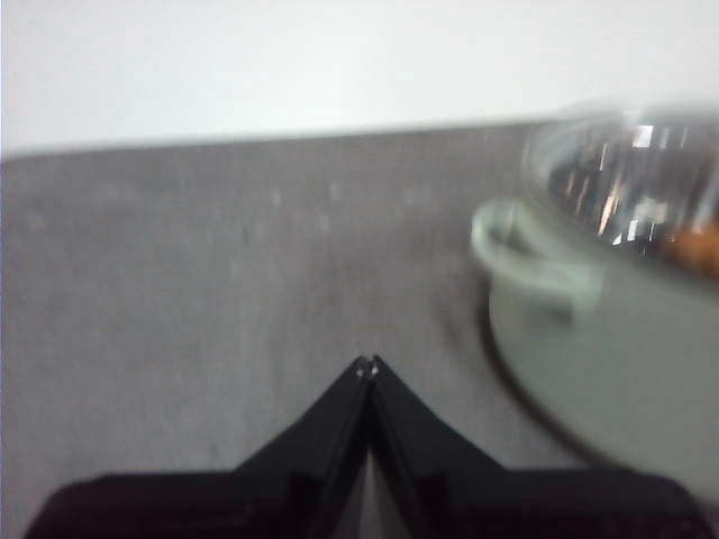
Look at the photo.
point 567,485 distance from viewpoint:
0.06 m
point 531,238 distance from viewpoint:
0.25 m
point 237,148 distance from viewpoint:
0.69 m
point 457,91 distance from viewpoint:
0.74 m
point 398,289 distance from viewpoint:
0.41 m
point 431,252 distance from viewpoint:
0.46 m
